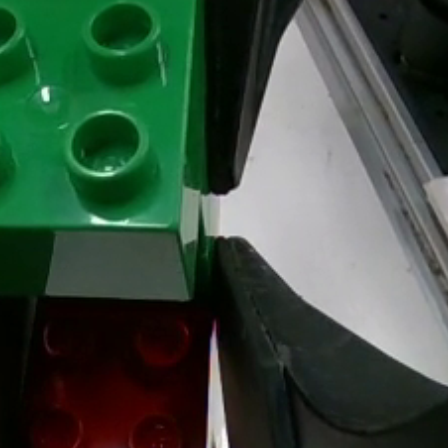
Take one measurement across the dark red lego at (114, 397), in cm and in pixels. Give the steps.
Real size: about 2.8 cm
Endpoints: (28, 394), (206, 402)
Size in the image = sqrt((206 - 28)^2 + (402 - 394)^2) = 178 px
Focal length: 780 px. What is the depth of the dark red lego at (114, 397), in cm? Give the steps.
Depth = focal length * real size / size in the image = 780 * 2.8 / 178 = 12.3 cm
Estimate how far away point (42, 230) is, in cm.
8.4
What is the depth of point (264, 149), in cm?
51.9
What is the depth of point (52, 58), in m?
0.096
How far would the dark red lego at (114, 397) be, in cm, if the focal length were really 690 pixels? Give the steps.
Depth = focal length * real size / size in the image = 690 * 2.8 / 178 = 10.9 cm
